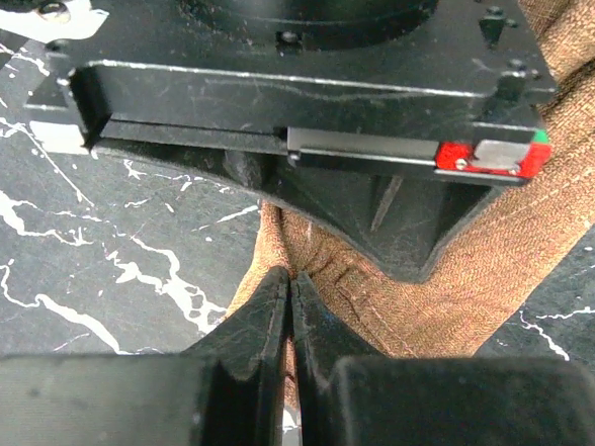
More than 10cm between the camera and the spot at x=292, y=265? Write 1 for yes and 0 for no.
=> 1
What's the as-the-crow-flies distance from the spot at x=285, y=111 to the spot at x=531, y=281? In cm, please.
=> 12.9cm
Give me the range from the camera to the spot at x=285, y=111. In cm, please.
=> 7.5cm
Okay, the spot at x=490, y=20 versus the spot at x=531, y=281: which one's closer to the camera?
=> The spot at x=490, y=20
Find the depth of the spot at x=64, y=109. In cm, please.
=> 7.2cm
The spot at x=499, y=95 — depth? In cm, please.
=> 7.5cm
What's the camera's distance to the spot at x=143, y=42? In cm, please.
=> 7.4cm
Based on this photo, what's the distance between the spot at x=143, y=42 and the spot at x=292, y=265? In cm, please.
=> 11.9cm
